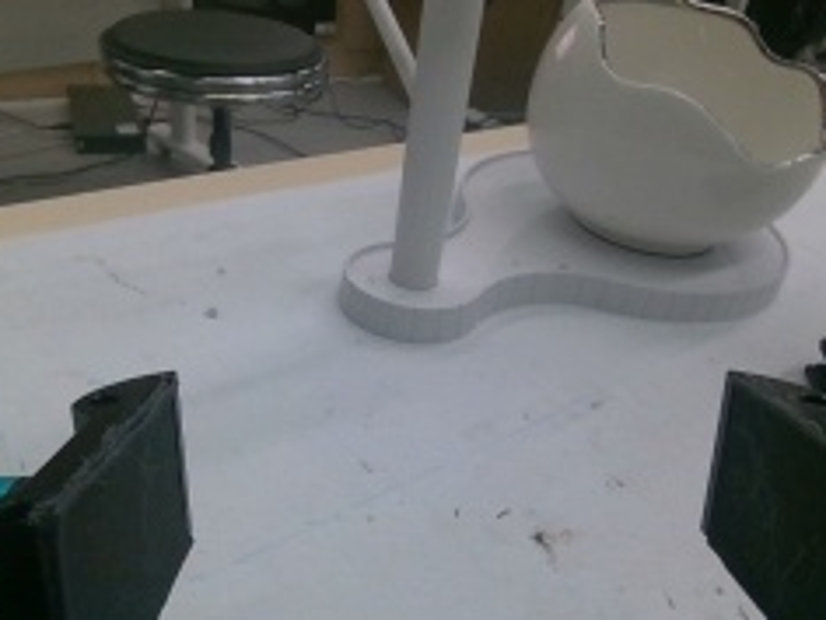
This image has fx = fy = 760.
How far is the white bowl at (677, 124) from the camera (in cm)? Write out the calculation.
Actual size ≈ 12.2 cm
Edge pixels: (535, 90), (819, 165)
Apparent size = √((819 - 535)² + (165 - 90)²) = 294 px
Distance from the camera = focal length · actual size / apparent size = 760 · 12.2 / 294 = 31.5 cm
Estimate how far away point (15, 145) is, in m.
1.955
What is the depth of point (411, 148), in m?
0.280
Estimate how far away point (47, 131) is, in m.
2.048
